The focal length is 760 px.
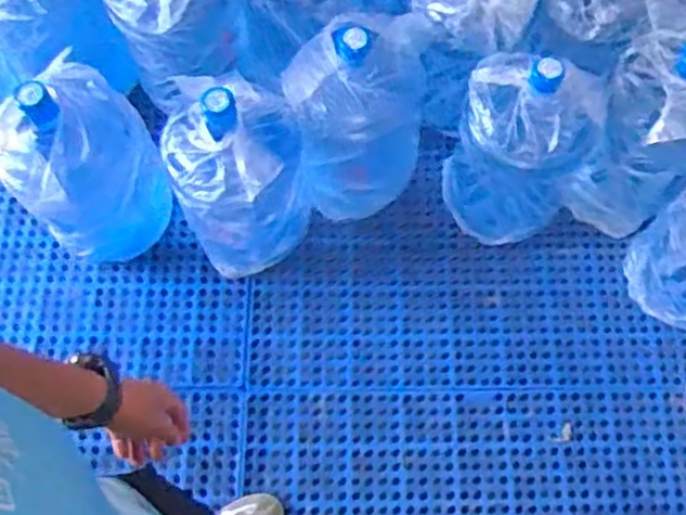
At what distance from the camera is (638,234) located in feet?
5.393

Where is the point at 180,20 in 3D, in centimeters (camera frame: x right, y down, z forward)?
(-32.5, -47.5, 153.3)

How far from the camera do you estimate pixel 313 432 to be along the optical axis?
5.326 ft

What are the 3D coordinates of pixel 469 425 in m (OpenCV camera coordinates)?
(0.270, 0.357, 1.602)

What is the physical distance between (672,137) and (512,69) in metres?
0.323

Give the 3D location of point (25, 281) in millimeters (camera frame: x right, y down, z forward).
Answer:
(-728, 55, 1773)

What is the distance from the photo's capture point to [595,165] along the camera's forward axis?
1.508m

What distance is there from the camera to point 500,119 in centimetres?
140.2

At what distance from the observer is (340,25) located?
1419 millimetres

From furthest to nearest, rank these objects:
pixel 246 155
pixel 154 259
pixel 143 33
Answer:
1. pixel 154 259
2. pixel 143 33
3. pixel 246 155

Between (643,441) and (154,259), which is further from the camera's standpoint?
(154,259)

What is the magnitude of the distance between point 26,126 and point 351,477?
3.070ft

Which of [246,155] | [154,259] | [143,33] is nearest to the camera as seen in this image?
[246,155]

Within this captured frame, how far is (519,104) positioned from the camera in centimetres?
138.7

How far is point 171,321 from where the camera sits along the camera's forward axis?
5.634 ft

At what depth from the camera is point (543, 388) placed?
5.338 feet

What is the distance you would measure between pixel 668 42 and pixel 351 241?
774 mm

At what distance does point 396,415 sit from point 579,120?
0.715 meters

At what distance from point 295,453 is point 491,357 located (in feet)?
1.548

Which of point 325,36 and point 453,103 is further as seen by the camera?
point 453,103

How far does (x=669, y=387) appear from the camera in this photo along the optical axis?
1597mm

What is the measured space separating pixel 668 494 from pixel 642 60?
34.40 inches

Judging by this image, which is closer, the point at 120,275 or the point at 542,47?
the point at 542,47
